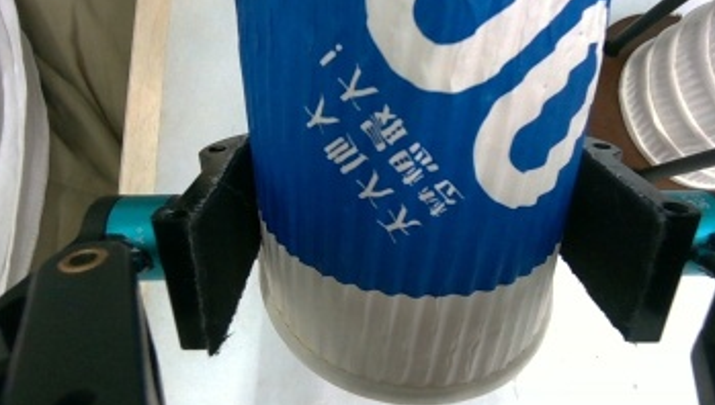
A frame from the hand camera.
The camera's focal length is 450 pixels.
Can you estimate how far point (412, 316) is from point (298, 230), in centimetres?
2.7 cm
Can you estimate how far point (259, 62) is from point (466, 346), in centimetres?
6.6 cm
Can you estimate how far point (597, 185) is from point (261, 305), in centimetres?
12.7 cm
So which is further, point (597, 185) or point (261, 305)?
point (261, 305)
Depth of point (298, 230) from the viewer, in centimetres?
8.4 cm
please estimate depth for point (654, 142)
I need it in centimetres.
19.0 cm
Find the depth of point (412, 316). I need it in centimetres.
8.4 cm
